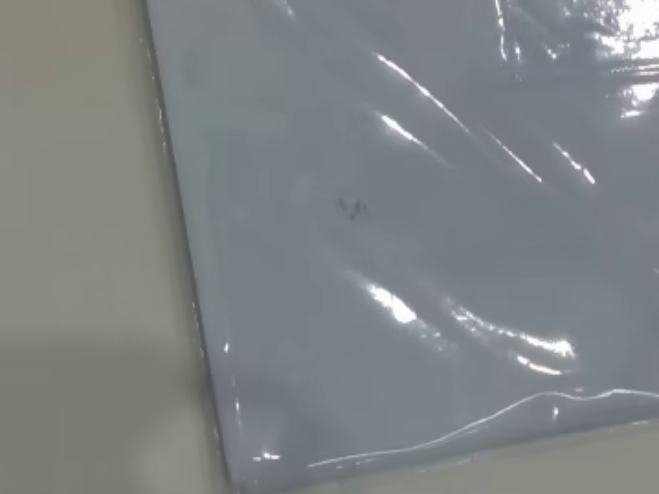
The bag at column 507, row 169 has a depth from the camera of 36.7 cm.
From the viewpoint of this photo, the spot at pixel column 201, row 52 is 35.3 cm away.
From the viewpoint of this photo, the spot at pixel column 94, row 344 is 33.1 cm away.
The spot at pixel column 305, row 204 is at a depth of 35.2 cm.
